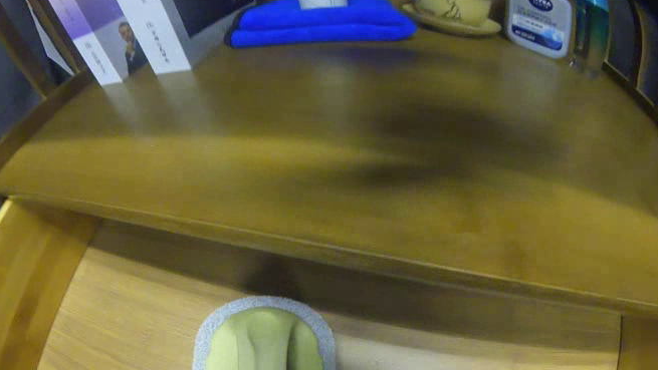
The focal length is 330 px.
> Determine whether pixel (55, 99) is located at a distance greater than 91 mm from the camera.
Yes
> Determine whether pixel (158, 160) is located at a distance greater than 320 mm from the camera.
No
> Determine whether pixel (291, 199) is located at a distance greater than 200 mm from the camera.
No
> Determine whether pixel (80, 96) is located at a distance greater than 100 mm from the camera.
Yes
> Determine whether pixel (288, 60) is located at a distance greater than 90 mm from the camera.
Yes
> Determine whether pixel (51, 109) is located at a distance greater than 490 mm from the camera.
No
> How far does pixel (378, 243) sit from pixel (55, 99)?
296 mm
